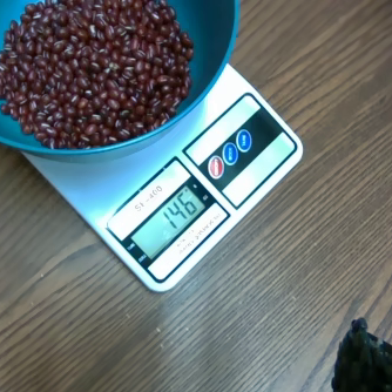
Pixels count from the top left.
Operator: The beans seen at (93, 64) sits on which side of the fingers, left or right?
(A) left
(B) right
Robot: A
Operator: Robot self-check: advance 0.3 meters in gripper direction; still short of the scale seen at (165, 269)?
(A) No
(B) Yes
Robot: A
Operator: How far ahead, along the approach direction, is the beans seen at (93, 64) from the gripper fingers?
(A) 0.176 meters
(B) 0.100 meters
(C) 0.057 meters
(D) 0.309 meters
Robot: A
